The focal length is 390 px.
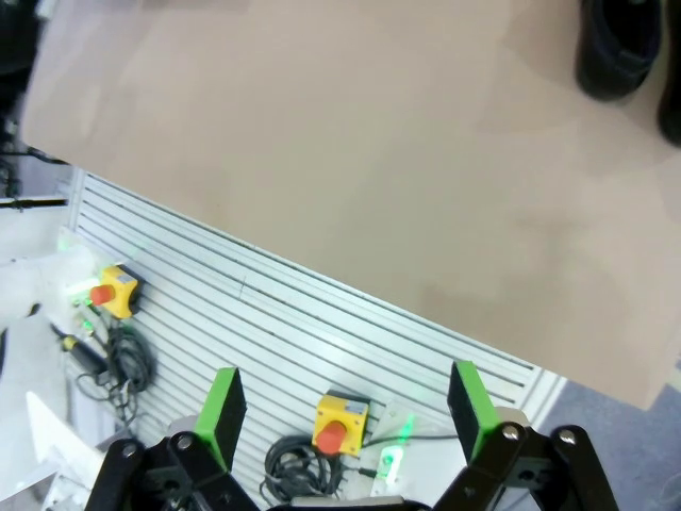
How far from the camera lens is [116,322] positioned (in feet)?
2.37

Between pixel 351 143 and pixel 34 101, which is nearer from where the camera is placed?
pixel 351 143

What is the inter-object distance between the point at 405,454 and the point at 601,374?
31.4 centimetres

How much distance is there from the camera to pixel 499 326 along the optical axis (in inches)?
15.14

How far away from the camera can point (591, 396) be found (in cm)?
117.0

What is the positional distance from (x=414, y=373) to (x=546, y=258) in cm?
28.2

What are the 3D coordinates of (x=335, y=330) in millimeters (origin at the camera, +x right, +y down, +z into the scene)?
(-7, 103, 588)

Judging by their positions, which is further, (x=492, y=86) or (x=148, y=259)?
(x=148, y=259)

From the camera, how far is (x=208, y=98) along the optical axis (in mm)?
445

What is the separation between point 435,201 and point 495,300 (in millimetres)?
121

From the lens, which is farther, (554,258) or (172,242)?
(172,242)

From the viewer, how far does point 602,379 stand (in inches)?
14.04

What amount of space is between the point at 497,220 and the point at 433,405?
1.059ft

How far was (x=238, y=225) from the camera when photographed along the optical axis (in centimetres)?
45.7

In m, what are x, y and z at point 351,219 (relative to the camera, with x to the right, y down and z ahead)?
(0.012, -0.047, 0.415)

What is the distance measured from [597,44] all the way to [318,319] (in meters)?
0.52

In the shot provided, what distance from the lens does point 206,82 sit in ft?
1.45

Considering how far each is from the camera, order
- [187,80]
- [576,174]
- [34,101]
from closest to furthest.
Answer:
1. [576,174]
2. [187,80]
3. [34,101]

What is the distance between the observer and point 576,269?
1.153ft

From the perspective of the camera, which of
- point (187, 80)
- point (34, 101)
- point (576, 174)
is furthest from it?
point (34, 101)

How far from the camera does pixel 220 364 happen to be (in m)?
0.67

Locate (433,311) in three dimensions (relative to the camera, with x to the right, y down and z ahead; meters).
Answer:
(0.100, 0.051, 0.403)

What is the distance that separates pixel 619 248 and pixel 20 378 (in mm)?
1346
